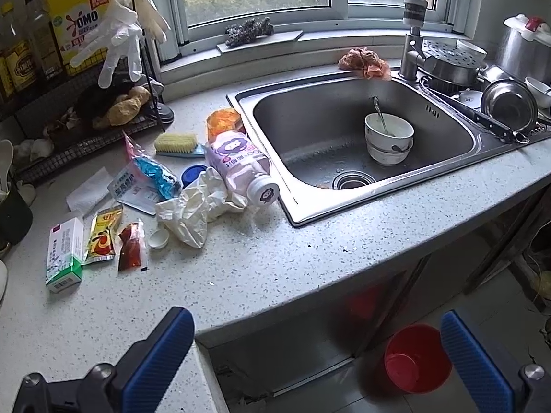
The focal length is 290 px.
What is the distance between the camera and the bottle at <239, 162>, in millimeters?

about 363 mm

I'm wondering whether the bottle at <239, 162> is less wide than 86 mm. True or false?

true

